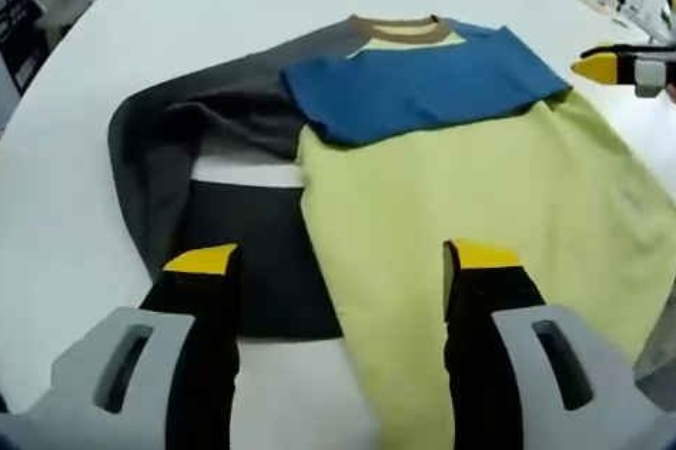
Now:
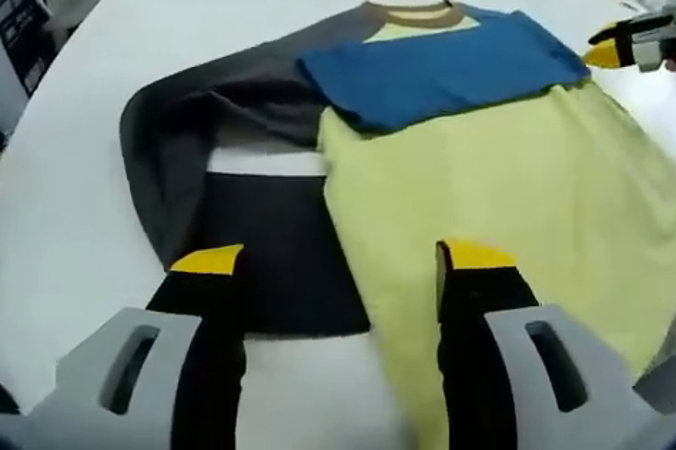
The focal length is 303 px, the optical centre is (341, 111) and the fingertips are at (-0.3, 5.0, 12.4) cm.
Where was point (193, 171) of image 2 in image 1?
[177, 179]
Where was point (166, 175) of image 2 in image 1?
[150, 182]
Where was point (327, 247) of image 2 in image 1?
[302, 256]
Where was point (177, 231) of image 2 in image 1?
[161, 237]
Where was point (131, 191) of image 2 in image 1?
[119, 196]
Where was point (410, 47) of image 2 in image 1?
[392, 63]
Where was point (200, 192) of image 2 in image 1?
[184, 200]
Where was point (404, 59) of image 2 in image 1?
[385, 74]
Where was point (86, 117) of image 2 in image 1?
[76, 122]
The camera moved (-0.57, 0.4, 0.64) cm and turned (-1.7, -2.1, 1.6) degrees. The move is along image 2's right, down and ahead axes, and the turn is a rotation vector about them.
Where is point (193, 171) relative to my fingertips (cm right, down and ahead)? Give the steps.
Match in image 1: (177, 179)
Lens distortion: too large to triangulate
Depth ≈ 15.8 cm
Right of the camera ≈ -8.6 cm
Down from the camera ≈ 3.5 cm
Offset = (right, down, depth) - fingertips = (-8.6, 3.5, 15.8) - (-0.3, 5.0, 12.4) = (-8.3, -1.5, 3.4) cm
Would closing now pinch that exact spot? no
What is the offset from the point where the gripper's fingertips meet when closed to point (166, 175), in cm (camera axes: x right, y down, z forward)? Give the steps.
Match in image 1: (150, 182)
Lens distortion: too large to triangulate
Depth ≈ 15.0 cm
Right of the camera ≈ -10.1 cm
Down from the camera ≈ 3.7 cm
Offset = (right, down, depth) - fingertips = (-10.1, 3.7, 15.0) - (-0.3, 5.0, 12.4) = (-9.8, -1.3, 2.6) cm
Would closing now pinch that exact spot? no
